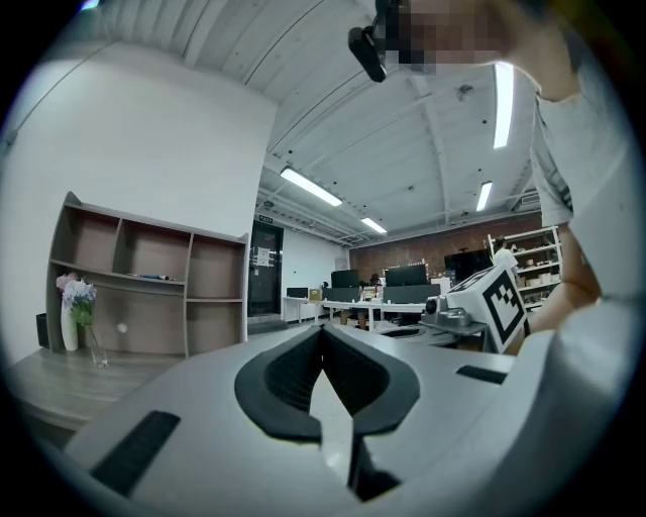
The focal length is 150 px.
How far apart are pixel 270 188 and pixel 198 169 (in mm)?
2211

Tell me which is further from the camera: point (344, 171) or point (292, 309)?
point (292, 309)

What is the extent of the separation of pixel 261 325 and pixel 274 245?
82.99 inches

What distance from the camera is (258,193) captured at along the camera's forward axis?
2637 mm

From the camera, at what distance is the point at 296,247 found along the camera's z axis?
445.7cm

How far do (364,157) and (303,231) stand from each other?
9.931ft

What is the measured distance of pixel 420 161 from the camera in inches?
79.49

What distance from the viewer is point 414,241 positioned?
4575 millimetres

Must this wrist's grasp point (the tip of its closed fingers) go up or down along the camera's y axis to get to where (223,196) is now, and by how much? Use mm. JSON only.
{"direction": "up", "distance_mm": 409}

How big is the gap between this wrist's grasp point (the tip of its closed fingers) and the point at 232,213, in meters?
0.927

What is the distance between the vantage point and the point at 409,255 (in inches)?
181.45

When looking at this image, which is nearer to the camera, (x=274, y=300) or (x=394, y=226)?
(x=274, y=300)

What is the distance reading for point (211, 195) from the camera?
0.709m

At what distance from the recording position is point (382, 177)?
2502 millimetres

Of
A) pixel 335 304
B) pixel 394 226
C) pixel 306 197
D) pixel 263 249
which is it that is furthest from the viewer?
pixel 394 226

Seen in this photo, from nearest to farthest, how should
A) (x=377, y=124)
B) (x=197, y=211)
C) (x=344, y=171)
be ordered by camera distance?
(x=197, y=211) < (x=377, y=124) < (x=344, y=171)

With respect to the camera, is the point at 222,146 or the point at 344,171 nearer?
the point at 222,146

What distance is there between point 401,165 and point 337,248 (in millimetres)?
3628

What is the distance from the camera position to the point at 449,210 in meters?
3.169

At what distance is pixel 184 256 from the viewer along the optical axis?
22.44 inches

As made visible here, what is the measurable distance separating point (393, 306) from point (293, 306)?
2810 mm

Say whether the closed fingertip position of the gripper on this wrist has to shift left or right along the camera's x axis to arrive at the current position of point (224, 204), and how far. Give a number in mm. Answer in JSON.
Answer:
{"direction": "left", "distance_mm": 575}

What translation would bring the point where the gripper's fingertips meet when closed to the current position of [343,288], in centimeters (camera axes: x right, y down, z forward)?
(37.5, 51.6, 261.0)

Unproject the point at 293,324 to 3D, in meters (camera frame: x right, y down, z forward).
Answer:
(-0.809, 1.861, 3.940)

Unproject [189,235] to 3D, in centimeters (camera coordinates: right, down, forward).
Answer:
(-58.3, -9.4, 53.7)

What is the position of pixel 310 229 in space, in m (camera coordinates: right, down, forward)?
(-0.369, -0.826, 4.508)

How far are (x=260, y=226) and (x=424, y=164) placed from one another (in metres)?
3.919
